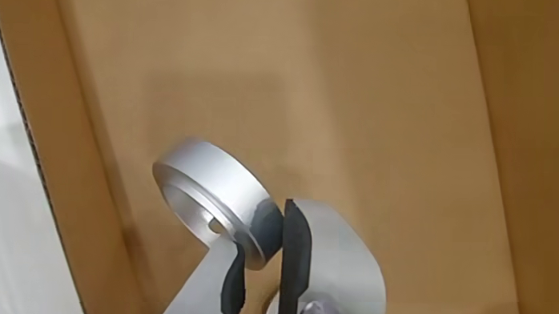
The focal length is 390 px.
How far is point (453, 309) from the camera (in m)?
0.207
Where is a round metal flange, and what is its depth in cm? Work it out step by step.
Location: (214, 195)
Endpoints: (170, 151), (274, 255)
Size in the image = √((274 - 170)² + (255 - 151)²) = 147 px
Real size ≈ 4.4 cm
Depth = focal length × real size / size in the image = 390 × 4.4 / 147 = 11.7 cm
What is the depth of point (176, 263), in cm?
18.4
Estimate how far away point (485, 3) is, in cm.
17.7
